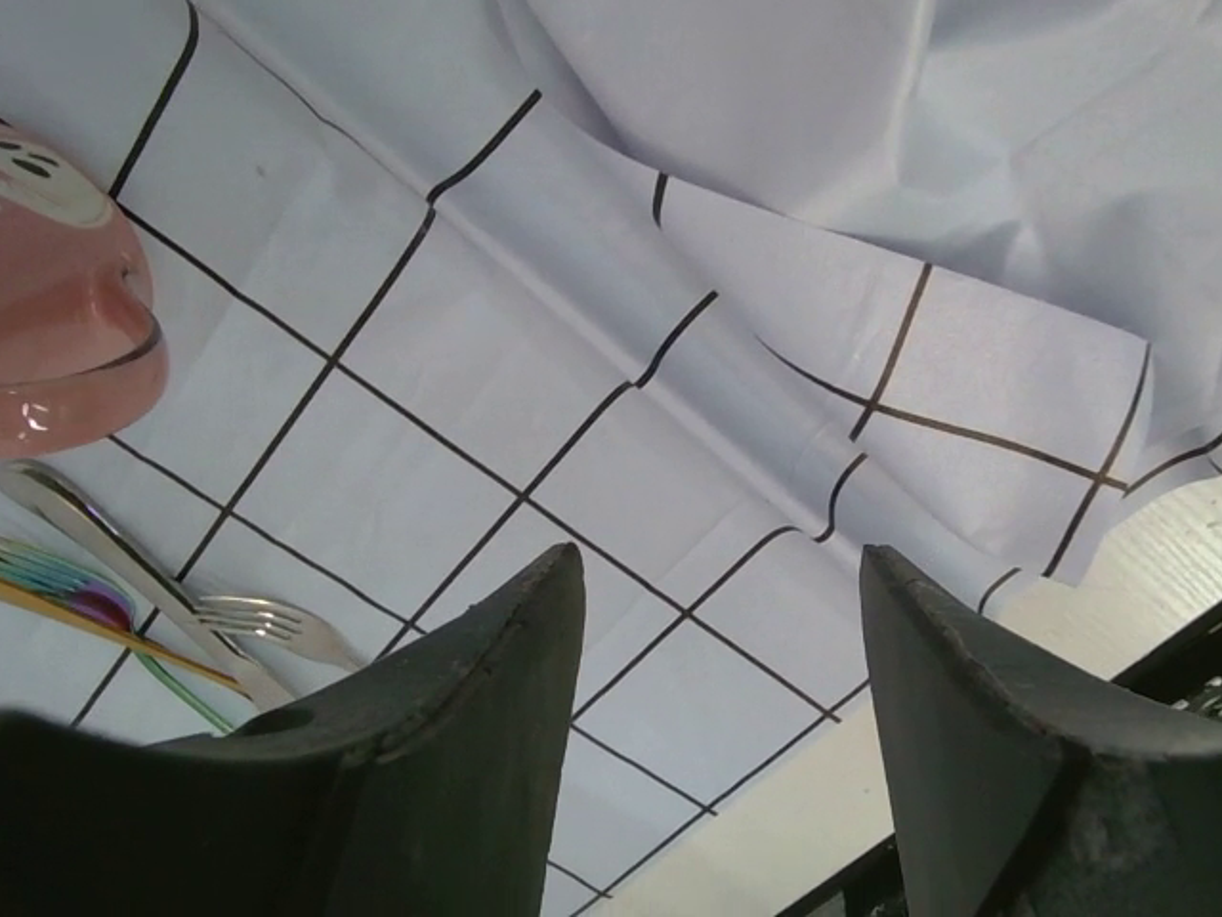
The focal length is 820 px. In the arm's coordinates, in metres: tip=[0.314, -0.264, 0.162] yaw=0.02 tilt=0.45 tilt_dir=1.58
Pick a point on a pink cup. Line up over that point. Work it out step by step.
Pink cup: pixel (42, 358)
Spot straight below the gripper: (721, 330)
Error right in the image ≈ -0.187 m
Error up in the image ≈ 0.012 m (measured parallel to the ground, though from here the point appears below the landing spot)
Image right, in the arm's axes = (cos(yaw), sin(yaw)) = (cos(0.02), sin(0.02)) = (1.000, 0.020)
Image up, in the arm's axes = (-sin(yaw), cos(yaw)) = (-0.020, 1.000)
Move = error right × image right + error up × image up = -0.187 × (1.000, 0.020) + 0.012 × (-0.020, 1.000) = (-0.187, 0.008) m
Goal = tip + move = (0.314, -0.264) + (-0.187, 0.008) = (0.127, -0.256) m
Length of the move = √((-0.187)² + 0.008²) = 0.187 m
Lined up before moving (within 0.02 m)? 0.187 ≥ 0.02, so no
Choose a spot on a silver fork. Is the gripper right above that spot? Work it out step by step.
Silver fork: pixel (239, 616)
Spot straight below the gripper: (721, 330)
Error right in the image ≈ -0.200 m
Error up in the image ≈ -0.120 m
Image right, in the arm's axes = (cos(yaw), sin(yaw)) = (cos(0.02), sin(0.02)) = (1.000, 0.020)
Image up, in the arm's axes = (-sin(yaw), cos(yaw)) = (-0.020, 1.000)
Move = error right × image right + error up × image up = -0.200 × (1.000, 0.020) + (-0.120) × (-0.020, 1.000) = (-0.198, -0.124) m
Goal = tip + move = (0.314, -0.264) + (-0.198, -0.124) = (0.116, -0.388) m
Length of the move = √((-0.198)² + (-0.124)²) = 0.234 m
Lined up (within 0.02 m)? 0.234 ≥ 0.02, so no
